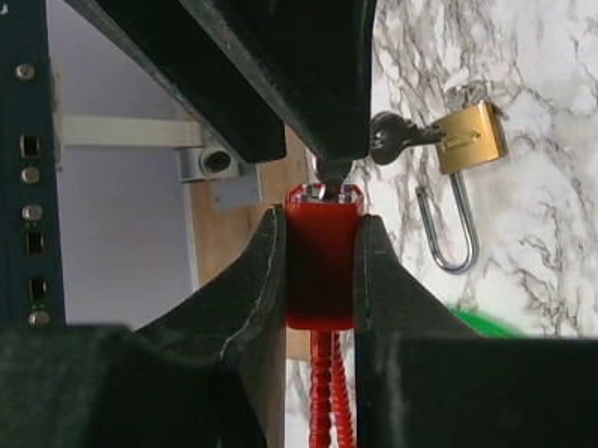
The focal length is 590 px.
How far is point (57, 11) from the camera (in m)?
0.722
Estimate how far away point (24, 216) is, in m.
0.373
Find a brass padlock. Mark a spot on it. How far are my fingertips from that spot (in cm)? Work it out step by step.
Where the fingertips would meet: at (329, 229), depth ≈ 14.9 cm
Brass padlock: at (472, 141), depth ≈ 46.1 cm
Ahead = object depth − fingertip depth = 46.1 − 14.9 = 31.2 cm
Right of the fingertips ≈ 9.9 cm
Down from the fingertips ≈ -3.0 cm
Total distance = √(ahead² + right² + down²) = √(31.2² + 9.9² + (-3.0)²) = 32.9 cm
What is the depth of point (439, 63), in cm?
50.0
